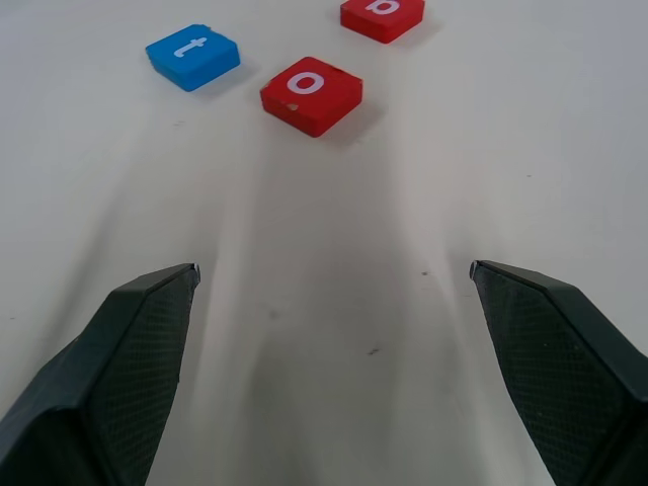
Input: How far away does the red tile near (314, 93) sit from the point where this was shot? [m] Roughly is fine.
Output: Looks like 0.16 metres.
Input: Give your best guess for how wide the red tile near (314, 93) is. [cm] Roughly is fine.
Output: I'd put it at 3 centimetres.
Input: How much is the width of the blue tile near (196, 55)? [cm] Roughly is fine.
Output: Somewhere near 4 centimetres.
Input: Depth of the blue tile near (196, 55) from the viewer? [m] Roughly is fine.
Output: The blue tile near (196, 55) sits about 0.18 metres away.
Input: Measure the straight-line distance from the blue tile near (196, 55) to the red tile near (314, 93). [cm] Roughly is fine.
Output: About 6 centimetres.
